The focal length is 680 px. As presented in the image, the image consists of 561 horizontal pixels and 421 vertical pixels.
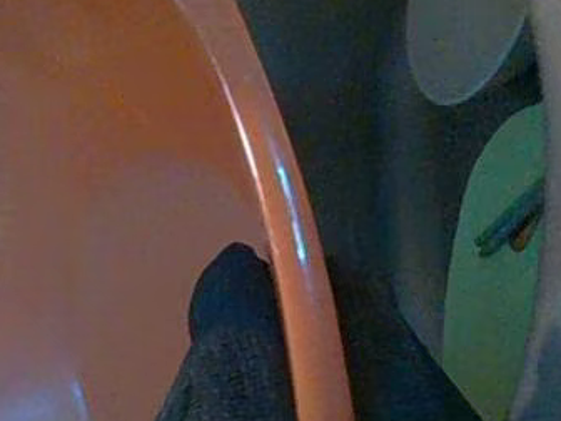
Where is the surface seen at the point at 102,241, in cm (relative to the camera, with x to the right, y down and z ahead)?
(-4.2, 0.7, 15.9)

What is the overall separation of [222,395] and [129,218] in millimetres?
90

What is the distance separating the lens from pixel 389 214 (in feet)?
1.709

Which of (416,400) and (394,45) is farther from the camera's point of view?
(394,45)

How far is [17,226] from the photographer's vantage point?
181 millimetres

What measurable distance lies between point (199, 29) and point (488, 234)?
0.363 m

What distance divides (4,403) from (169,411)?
0.151 m

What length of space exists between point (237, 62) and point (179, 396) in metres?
0.035

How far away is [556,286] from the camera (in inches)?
4.70

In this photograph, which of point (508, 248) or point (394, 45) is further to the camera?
point (394, 45)

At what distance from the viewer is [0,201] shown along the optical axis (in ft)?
0.595

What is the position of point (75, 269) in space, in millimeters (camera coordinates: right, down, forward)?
(-52, 15, 171)

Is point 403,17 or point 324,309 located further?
point 403,17

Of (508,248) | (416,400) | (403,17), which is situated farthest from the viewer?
(403,17)

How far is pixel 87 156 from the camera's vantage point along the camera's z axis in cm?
15.3

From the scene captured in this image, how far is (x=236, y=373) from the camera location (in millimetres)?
66

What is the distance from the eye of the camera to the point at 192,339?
75 mm

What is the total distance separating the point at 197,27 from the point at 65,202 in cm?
10.2

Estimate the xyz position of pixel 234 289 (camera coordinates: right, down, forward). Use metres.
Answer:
(-0.005, 0.009, 0.078)

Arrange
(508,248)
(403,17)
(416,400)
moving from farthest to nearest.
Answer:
(403,17)
(508,248)
(416,400)

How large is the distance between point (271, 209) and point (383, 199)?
0.463 meters

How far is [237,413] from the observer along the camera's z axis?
0.205ft

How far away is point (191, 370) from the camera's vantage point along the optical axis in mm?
69
